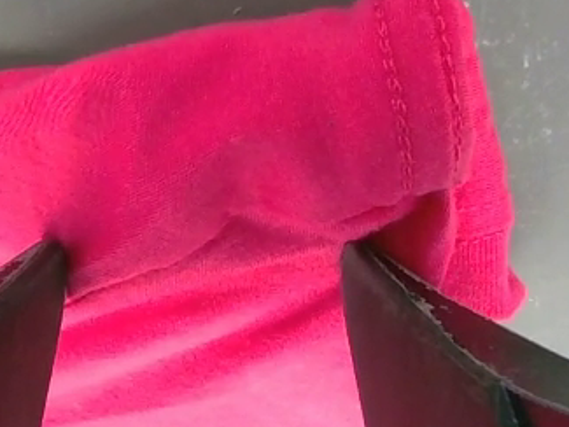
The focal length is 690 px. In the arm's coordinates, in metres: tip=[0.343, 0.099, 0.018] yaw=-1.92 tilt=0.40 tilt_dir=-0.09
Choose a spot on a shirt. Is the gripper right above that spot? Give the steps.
Shirt: pixel (188, 156)
Going straight down, the gripper lands at: (203, 254)
Gap right in the image ≈ -0.002 m
Gap up in the image ≈ 0.028 m
Image right, in the arm's axes = (cos(yaw), sin(yaw)) = (cos(-1.92), sin(-1.92)) = (-0.342, -0.940)
Image up, in the arm's axes = (-sin(yaw), cos(yaw)) = (0.940, -0.342)
Move = gap right × image right + gap up × image up = -0.002 × (-0.342, -0.940) + 0.028 × (0.940, -0.342) = (0.027, -0.008) m
Goal = tip + move = (0.343, 0.099) + (0.027, -0.008) = (0.370, 0.091) m
Distance to move = √(0.027² + (-0.008)²) = 0.028 m
Lined up (within 0.02 m)? 0.028 ≥ 0.02, so no
